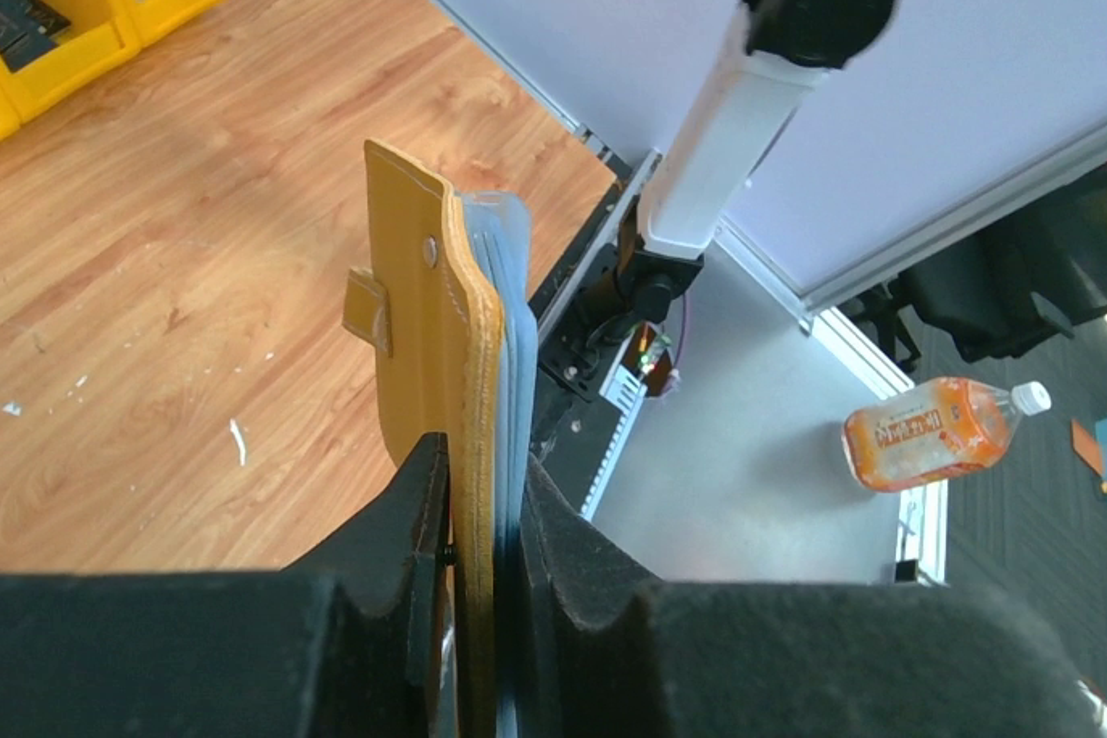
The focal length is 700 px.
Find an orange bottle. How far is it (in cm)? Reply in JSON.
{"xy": [932, 435], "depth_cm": 74.3}
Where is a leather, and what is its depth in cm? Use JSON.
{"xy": [400, 298], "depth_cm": 16.2}
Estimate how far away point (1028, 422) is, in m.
3.067
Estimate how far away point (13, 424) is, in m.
0.422
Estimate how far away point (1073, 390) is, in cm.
349.1
